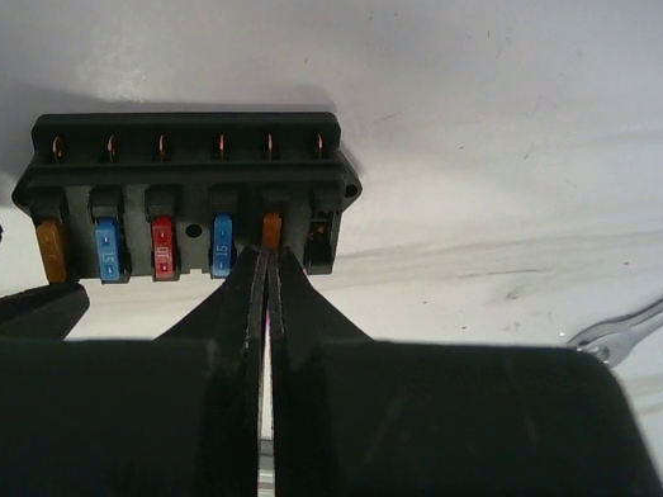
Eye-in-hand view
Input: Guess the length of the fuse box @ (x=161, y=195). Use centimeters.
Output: About 11 cm
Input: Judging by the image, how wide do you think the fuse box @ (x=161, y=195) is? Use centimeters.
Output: About 5 cm
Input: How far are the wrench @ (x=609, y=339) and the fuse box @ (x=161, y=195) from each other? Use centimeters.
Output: About 23 cm
